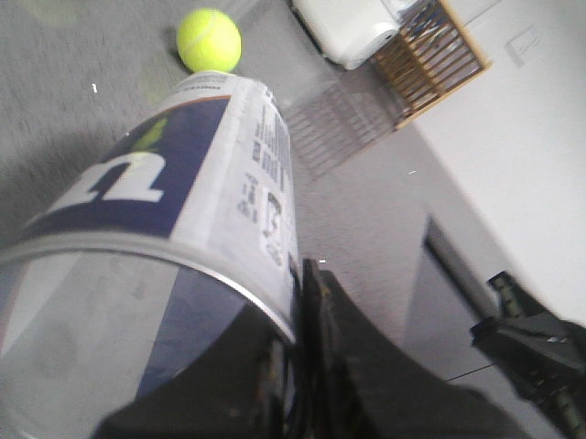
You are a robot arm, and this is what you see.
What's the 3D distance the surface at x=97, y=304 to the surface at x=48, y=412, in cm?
About 3.2 cm, straight-line.

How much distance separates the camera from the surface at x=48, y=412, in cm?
Around 11.8 cm.

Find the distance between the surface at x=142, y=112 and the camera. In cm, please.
I'd estimate 37.8 cm.

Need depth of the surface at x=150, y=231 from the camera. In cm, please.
I'd say 9.7 cm.

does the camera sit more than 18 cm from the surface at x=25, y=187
Yep

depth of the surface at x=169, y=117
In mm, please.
The camera is 154 mm from the surface at x=169, y=117.

